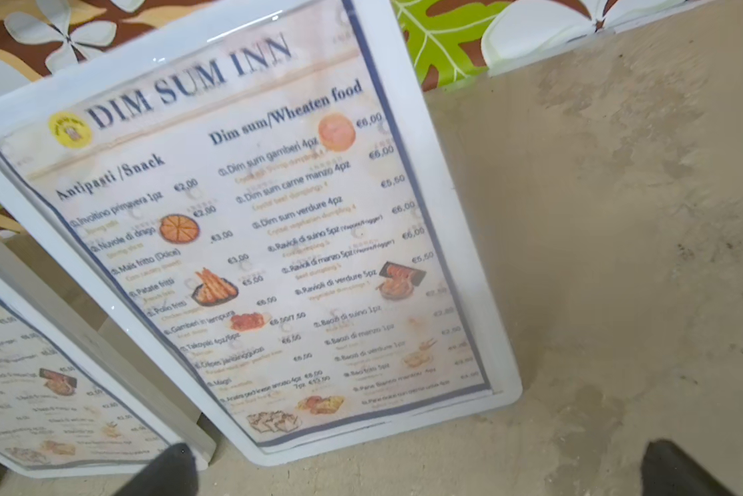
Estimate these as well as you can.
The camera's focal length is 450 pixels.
Q: If I wanted my jaws lined up with the menu at column 227, row 184, how far would I slide sideways? I need it in inches.
A: Left by 3.0 inches.
Q: Does the hand have to go higher or lower in its camera image to point at the menu at column 227, row 184?
A: Up.
